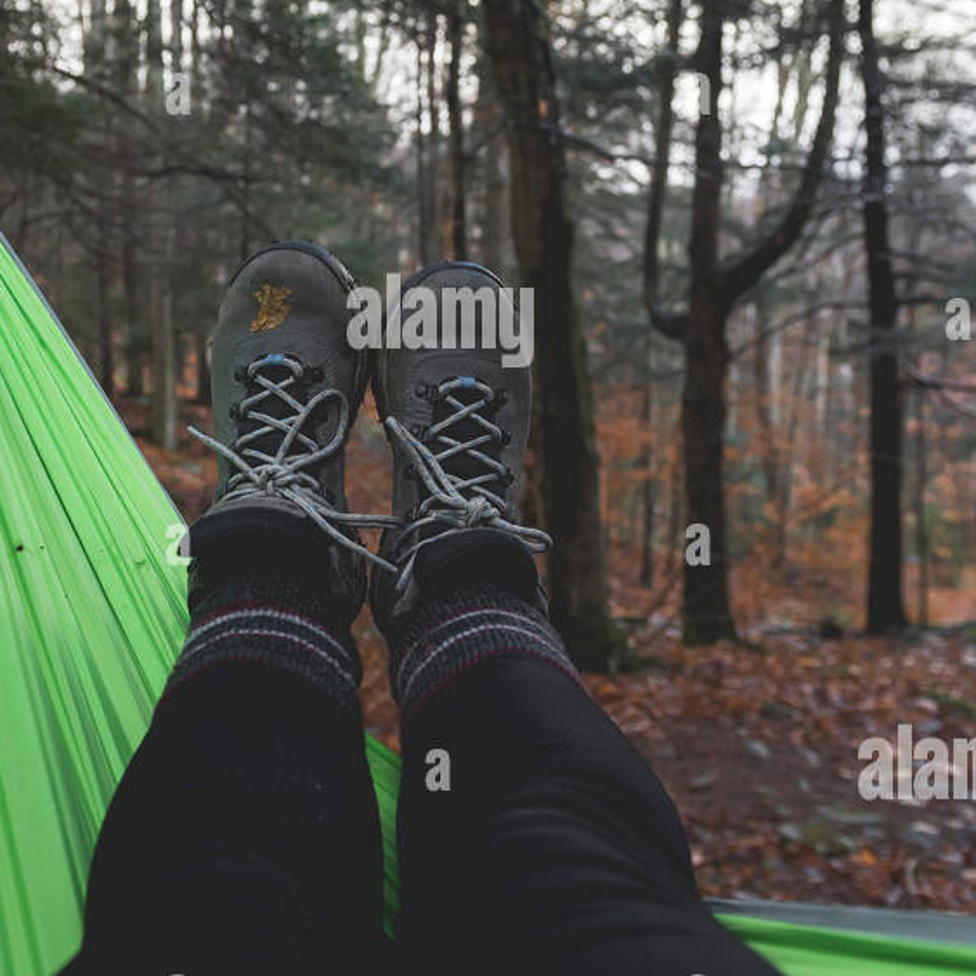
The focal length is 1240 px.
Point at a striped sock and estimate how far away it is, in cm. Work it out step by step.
Pixel: (273, 638)
Edge pixels: (191, 621), (359, 659)
Size in pixels = √((359 − 191)² + (659 − 621)²) = 172 px
Physical size ≈ 10.3 cm
Depth = focal length × physical size ÷ size in pixels = 1240 × 10.3 ÷ 172 = 74.3 cm
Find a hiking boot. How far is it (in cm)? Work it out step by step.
Pixel: (285, 413)
Edge pixels: (281, 241), (312, 585)
Size in pixels = √((312 − 281)² + (585 − 241)²) = 345 px
Physical size ≈ 27.1 cm
Depth = focal length × physical size ÷ size in pixels = 1240 × 27.1 ÷ 345 = 97.4 cm
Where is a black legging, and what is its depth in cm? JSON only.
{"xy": [475, 912], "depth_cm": 56.4}
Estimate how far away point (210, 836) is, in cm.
58.4
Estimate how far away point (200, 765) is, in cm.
61.8
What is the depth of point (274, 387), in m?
0.974
